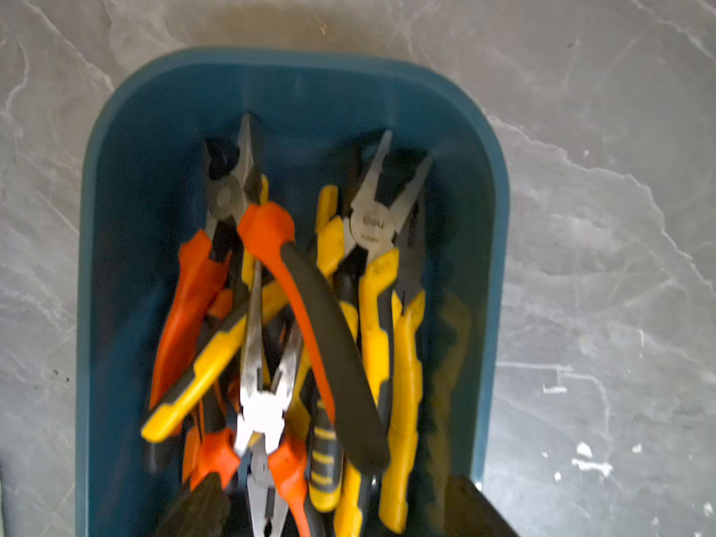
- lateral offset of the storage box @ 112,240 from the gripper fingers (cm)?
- Left: 9.1 cm
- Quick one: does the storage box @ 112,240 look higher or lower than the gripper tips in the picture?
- Higher
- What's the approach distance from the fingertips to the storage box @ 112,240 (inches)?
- 3.0 in
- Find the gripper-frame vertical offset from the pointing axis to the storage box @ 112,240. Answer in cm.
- Up: 4.3 cm
